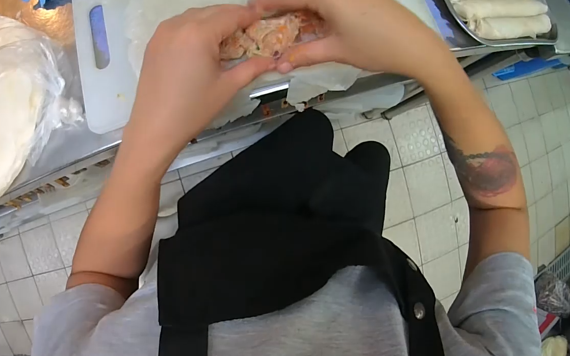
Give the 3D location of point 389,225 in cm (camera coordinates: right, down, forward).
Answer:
(40.6, 17.2, 114.5)

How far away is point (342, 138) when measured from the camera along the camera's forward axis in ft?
3.787

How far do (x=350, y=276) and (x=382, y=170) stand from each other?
50.9cm

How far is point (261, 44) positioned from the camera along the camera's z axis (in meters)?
0.245

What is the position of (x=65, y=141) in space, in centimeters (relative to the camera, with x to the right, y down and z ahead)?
(-22.0, -4.1, 26.1)

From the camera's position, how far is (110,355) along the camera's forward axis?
0.154m

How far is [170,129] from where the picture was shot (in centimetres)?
20.2

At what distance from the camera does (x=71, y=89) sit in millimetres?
254

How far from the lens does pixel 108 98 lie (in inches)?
9.58

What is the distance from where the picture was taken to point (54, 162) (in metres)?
0.263

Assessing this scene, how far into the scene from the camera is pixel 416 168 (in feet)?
3.984

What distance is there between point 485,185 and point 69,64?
429mm

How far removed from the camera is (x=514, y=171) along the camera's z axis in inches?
9.91

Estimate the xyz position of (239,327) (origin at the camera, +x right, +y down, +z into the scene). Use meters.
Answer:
(-0.026, 0.097, 0.186)
